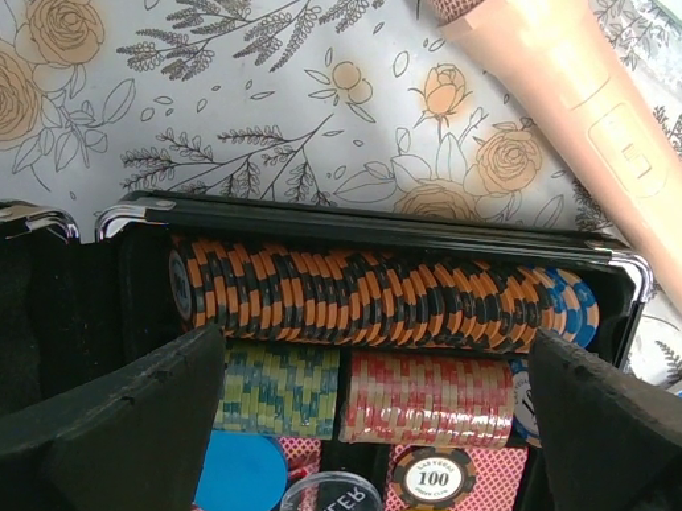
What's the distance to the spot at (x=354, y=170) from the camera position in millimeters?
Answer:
234 mm
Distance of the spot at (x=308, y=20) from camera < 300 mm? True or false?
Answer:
True
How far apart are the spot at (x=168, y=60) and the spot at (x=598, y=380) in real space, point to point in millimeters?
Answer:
190 mm
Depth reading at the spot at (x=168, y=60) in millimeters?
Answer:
219 mm
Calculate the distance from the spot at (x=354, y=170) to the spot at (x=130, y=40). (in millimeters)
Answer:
97 mm
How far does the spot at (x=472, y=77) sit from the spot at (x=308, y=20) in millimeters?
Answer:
66 mm
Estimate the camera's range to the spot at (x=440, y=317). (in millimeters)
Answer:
214 mm
